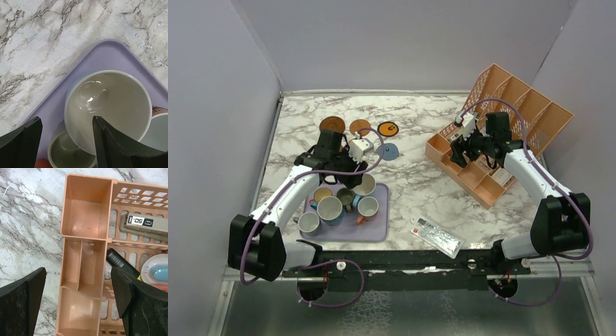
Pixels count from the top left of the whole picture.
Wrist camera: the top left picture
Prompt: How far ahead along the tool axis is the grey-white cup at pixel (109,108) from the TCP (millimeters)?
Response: That'd be 48 mm.

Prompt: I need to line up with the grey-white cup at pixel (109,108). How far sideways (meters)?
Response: For the grey-white cup at pixel (109,108): 0.055 m to the right.

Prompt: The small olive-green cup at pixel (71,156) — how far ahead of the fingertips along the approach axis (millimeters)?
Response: Approximately 9 mm.

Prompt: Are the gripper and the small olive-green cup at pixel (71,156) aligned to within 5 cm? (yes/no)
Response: no

